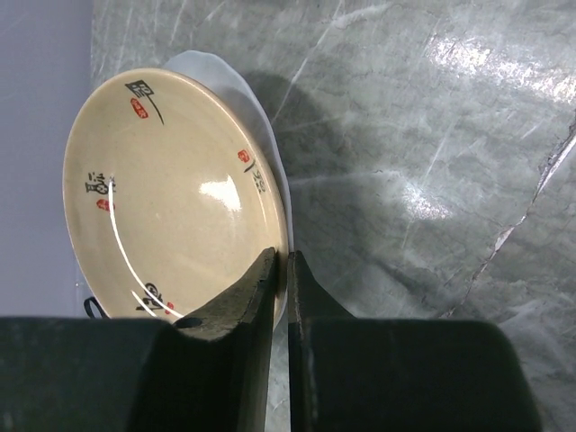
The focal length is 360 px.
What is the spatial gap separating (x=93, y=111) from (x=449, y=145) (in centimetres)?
17.1

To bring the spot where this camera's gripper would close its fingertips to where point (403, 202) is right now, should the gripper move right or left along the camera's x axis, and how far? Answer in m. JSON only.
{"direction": "right", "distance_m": 0.051}

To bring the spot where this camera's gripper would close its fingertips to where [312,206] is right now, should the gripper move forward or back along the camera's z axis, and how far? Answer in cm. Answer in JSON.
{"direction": "forward", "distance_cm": 3.8}

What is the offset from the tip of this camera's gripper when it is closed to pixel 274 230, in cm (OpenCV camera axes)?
(-0.3, -1.2, -0.7)

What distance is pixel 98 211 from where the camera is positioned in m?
0.216

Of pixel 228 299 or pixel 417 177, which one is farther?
pixel 417 177

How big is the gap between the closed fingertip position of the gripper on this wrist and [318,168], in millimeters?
56

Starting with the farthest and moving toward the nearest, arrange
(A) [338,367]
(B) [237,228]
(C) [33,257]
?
(C) [33,257] > (B) [237,228] > (A) [338,367]

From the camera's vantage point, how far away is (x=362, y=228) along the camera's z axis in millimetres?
165

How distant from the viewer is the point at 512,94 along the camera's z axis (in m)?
0.114

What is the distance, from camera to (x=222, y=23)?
0.750ft

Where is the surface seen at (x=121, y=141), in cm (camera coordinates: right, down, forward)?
(-9.6, -4.0, 19.5)

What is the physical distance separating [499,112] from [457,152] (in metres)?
0.019

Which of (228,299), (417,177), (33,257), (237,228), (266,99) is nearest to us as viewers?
(228,299)

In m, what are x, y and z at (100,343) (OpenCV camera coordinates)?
(-0.018, 0.012, 0.033)

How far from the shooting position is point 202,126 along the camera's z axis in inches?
6.51

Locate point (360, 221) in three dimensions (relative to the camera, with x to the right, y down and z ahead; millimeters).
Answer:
(31, 4, 166)

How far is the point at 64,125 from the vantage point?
49.5cm

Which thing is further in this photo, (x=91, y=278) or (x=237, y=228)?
(x=91, y=278)

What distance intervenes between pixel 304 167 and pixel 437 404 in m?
0.164

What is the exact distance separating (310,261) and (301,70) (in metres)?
0.101

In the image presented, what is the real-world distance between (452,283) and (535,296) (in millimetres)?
28

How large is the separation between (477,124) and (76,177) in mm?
208

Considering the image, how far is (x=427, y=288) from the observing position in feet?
0.475

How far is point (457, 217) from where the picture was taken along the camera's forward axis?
0.132m

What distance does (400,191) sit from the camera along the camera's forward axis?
148mm

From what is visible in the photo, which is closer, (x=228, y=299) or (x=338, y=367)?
(x=338, y=367)
